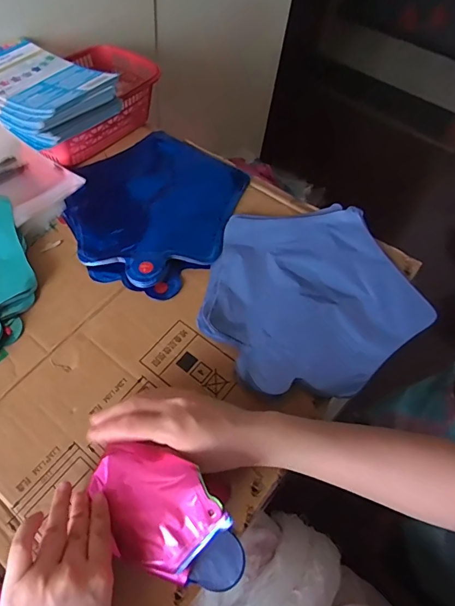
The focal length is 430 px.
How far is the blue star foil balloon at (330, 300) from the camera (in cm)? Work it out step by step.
Edge pixels: (197, 313), (436, 313)
True size ≈ 26.4 cm
Size in the image = 436 - 197 = 239 px
Depth = focal length * true size / size in the image = 430 * 26.4 / 239 = 47.5 cm
